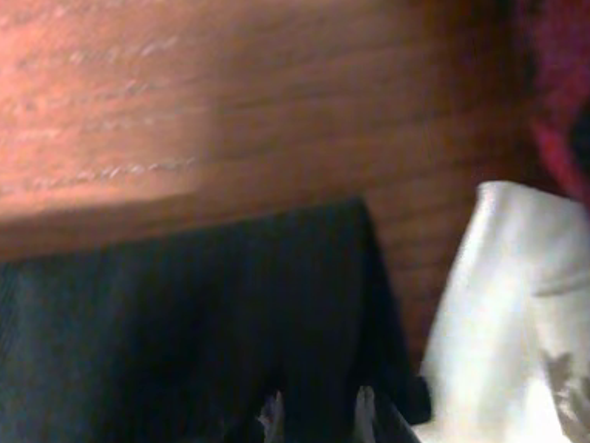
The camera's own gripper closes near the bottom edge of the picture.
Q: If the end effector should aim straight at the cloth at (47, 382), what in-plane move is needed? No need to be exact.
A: Roughly 0.06 meters to the left and 0.00 meters up.
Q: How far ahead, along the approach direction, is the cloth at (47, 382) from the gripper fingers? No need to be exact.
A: I'd say 0.01 meters.
